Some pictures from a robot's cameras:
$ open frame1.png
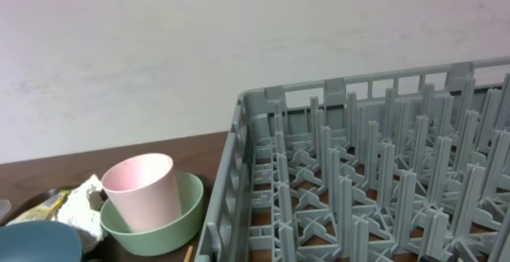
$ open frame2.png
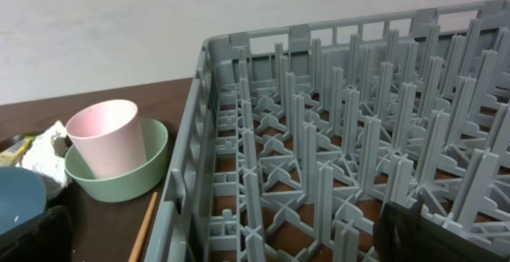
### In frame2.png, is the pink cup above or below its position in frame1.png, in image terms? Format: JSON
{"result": "above"}

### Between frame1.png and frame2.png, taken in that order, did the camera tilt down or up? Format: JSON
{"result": "down"}

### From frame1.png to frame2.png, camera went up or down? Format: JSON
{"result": "down"}

